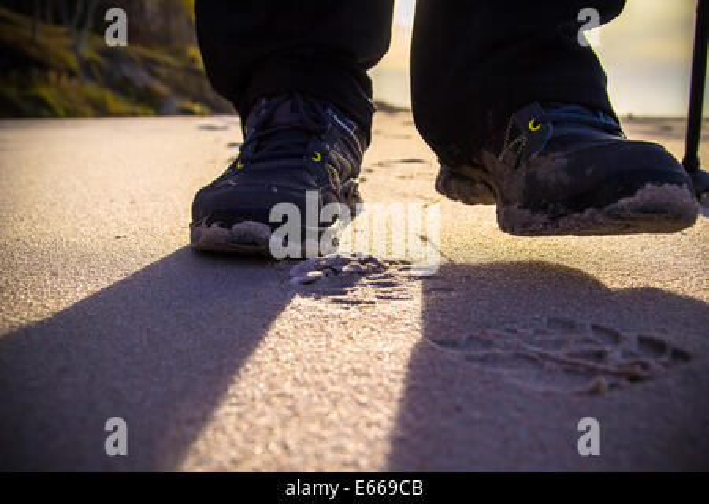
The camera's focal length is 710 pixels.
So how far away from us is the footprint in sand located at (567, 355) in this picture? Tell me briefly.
Somewhere near 22.2 inches.
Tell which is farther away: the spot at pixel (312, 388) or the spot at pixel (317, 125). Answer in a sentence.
The more distant is the spot at pixel (317, 125).
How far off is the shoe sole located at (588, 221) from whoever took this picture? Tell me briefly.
About 27.4 inches from the camera.
